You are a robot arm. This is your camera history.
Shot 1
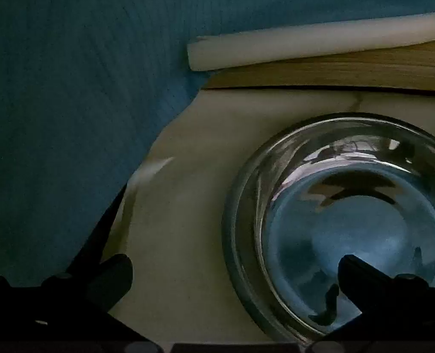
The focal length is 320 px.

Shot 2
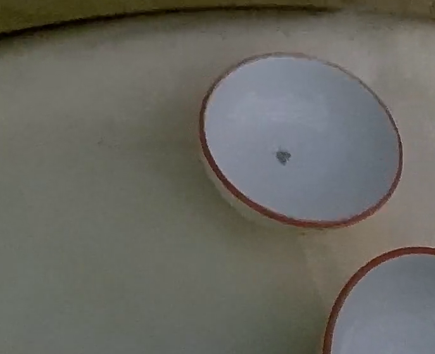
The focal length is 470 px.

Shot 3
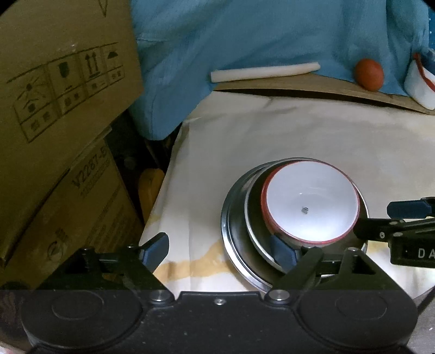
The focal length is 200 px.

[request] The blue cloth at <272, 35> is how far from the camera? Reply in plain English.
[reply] Estimated at 27.8cm.
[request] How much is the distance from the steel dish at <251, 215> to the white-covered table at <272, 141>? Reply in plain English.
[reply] Around 16.9cm.
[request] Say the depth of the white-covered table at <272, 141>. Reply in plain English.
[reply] It's 30.3cm away.
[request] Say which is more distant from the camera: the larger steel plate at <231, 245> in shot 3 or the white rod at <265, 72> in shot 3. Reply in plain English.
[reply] Looks like the white rod.
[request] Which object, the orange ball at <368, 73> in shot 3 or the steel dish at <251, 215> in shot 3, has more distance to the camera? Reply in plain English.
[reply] The orange ball is further.
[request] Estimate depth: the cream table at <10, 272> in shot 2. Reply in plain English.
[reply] 17.5cm from the camera.
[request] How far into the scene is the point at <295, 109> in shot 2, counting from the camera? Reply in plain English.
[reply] I'd say 21.6cm.
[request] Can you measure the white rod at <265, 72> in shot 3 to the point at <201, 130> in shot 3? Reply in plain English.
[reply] Looks like 15.3cm.
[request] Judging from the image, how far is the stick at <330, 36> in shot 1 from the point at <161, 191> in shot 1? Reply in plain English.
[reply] That's roughly 14.1cm.
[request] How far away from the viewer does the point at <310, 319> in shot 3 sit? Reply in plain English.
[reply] Its depth is about 4.7cm.
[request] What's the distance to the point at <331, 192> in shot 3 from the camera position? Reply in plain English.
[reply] The point at <331, 192> in shot 3 sits about 16.4cm away.
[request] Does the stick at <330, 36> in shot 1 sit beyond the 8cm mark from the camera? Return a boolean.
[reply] True
